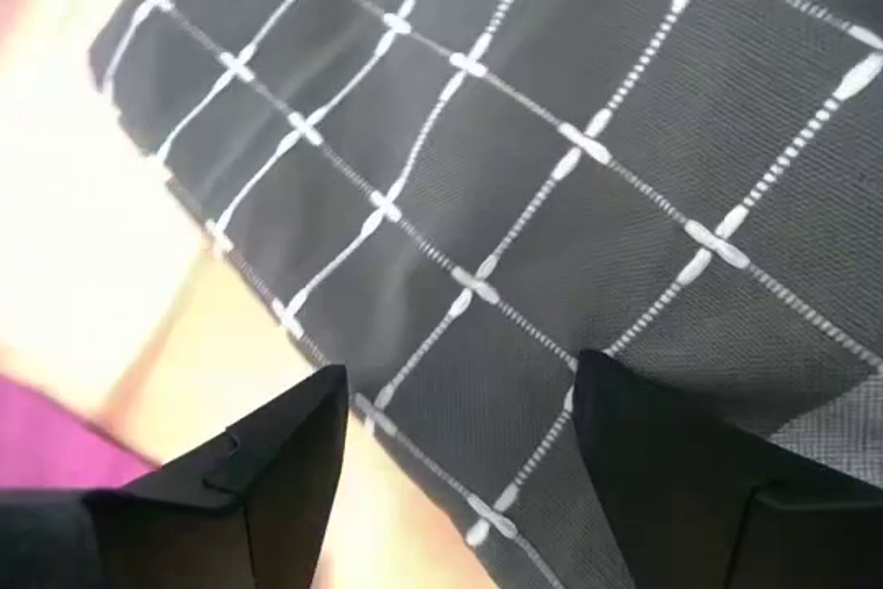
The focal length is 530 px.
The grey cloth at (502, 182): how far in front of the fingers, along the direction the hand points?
About 1.7 cm.

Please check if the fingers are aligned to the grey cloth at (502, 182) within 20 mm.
No.

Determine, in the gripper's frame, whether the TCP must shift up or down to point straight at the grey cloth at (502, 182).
Up.

